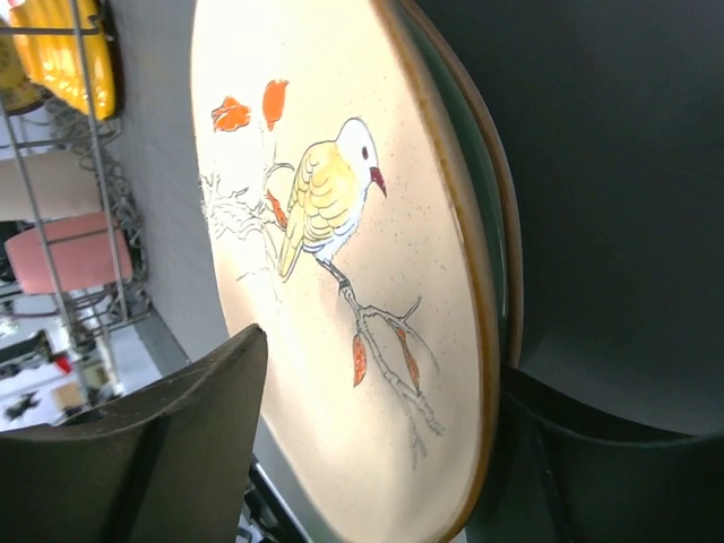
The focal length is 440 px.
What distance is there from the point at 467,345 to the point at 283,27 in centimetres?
10.2

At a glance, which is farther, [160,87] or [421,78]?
[160,87]

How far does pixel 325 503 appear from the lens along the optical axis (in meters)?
0.174

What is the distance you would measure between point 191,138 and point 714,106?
28.7cm

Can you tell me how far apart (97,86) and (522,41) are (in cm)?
37.8

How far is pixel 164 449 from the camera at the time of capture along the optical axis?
0.070 metres

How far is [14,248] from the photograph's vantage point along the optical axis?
0.451 metres

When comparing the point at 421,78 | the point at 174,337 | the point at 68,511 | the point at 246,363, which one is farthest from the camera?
the point at 174,337

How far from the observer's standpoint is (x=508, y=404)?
8.7 cm

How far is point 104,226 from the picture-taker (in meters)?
0.488

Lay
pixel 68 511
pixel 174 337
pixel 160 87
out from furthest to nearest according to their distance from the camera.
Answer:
1. pixel 174 337
2. pixel 160 87
3. pixel 68 511

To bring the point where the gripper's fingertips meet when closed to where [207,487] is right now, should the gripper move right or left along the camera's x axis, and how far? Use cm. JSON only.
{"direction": "left", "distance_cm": 2.8}

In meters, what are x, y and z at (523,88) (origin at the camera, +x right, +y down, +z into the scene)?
(0.043, -0.049, 0.116)

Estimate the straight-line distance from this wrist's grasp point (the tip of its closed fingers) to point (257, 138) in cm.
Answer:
8.1

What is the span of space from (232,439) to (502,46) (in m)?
0.123

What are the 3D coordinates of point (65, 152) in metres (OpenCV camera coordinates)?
(-0.368, -0.153, 0.544)

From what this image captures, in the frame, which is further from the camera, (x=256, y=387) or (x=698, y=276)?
(x=256, y=387)

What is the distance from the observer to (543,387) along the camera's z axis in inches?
3.68

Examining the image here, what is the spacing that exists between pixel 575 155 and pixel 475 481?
83 mm

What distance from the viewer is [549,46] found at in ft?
0.354

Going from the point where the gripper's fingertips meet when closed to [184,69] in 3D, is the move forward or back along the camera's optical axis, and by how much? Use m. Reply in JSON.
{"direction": "forward", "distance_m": 0.127}

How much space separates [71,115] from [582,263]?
0.653m

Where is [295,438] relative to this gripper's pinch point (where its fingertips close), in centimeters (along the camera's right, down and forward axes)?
(-2.6, 5.2, 4.7)

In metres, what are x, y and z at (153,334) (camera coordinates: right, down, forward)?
(-0.275, 0.078, 0.582)

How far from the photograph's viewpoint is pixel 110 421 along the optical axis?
7.3 centimetres

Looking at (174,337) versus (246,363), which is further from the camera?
(174,337)

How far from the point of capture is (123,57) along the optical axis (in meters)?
0.362
